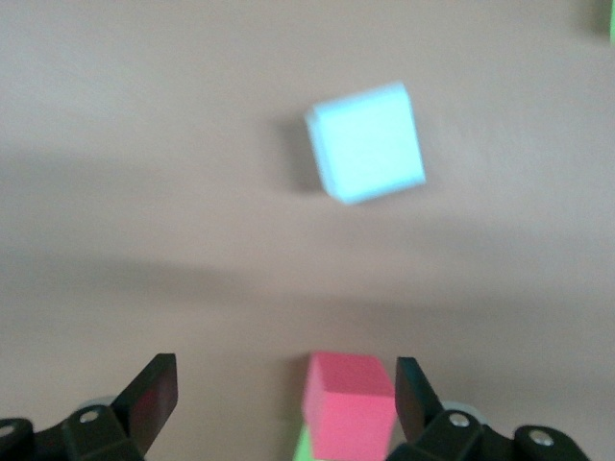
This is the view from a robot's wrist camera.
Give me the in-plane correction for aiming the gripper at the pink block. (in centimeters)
3.9 right and 6.8 down
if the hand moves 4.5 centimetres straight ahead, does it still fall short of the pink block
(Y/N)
Y
